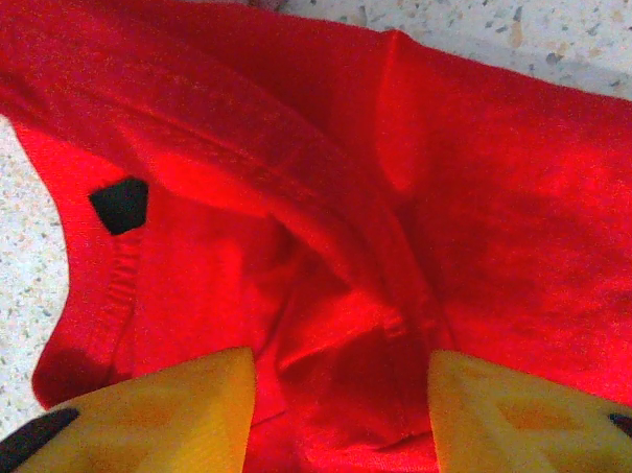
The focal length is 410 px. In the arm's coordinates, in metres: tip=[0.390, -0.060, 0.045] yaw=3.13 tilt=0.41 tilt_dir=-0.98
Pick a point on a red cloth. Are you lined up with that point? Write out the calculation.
Red cloth: at (372, 200)
Going straight down, the gripper lands at: (352, 345)
Error right in the picture: about 0.005 m
Error up in the picture: about 0.038 m
Picture right, in the arm's axes = (cos(yaw), sin(yaw)) = (cos(3.13), sin(3.13)) = (-1.000, 0.012)
Picture up, in the arm's axes = (-sin(yaw), cos(yaw)) = (-0.012, -1.000)
Move = error right * picture right + error up * picture up = 0.005 * (-1.000, 0.012) + 0.038 * (-0.012, -1.000) = (-0.005, -0.038) m
New position = tip + move = (0.390, -0.060) + (-0.005, -0.038) = (0.385, -0.098) m
Distance to move = sqrt((-0.005)^2 + (-0.038)^2) = 0.038 m
Lined up (within 0.02 m)? 0.038 >= 0.02, so no
